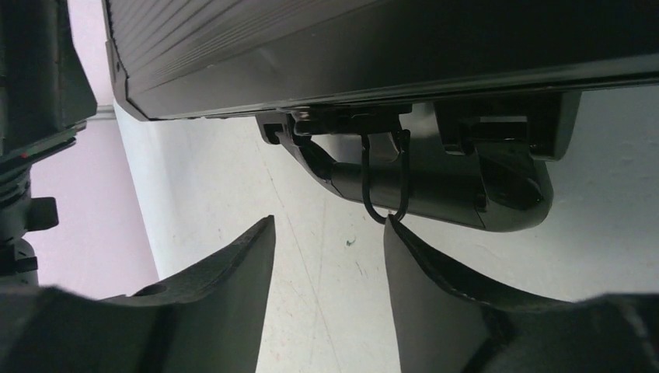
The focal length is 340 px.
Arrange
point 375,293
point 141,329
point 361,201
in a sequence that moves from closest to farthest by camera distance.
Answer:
point 141,329 → point 361,201 → point 375,293

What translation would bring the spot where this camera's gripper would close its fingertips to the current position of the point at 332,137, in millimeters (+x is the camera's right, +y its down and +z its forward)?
(2, -50, 75)

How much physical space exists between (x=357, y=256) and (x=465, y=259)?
81 mm

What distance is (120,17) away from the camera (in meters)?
0.173

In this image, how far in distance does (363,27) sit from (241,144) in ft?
0.941

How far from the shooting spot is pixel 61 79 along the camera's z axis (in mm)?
152

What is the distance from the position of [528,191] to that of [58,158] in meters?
1.008

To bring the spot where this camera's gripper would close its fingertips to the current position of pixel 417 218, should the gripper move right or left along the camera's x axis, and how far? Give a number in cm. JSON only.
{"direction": "right", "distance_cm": 4.8}

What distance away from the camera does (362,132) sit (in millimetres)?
145

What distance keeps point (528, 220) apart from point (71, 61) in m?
0.207

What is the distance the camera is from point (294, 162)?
0.877 feet

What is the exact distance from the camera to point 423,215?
0.533 feet

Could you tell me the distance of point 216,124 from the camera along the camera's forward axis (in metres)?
0.373

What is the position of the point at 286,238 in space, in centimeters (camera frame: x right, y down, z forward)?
(-4.1, 4.7, 30.1)

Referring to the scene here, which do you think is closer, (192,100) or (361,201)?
(192,100)

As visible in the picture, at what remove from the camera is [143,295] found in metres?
0.070

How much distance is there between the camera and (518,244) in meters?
0.145

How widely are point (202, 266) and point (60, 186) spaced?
93.7 centimetres

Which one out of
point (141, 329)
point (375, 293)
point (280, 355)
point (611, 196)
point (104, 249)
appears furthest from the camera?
point (104, 249)

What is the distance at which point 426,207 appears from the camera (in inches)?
6.08

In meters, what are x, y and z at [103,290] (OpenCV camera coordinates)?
(-0.551, 0.250, 0.799)

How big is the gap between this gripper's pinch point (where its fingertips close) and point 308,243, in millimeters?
129

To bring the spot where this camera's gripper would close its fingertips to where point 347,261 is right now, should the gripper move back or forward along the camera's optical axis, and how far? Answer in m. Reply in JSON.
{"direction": "forward", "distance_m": 0.091}

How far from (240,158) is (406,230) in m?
0.252

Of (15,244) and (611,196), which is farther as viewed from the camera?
(15,244)

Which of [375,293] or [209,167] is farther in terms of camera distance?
[209,167]

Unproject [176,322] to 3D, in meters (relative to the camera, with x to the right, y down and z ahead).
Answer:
(-0.024, 0.021, 0.052)
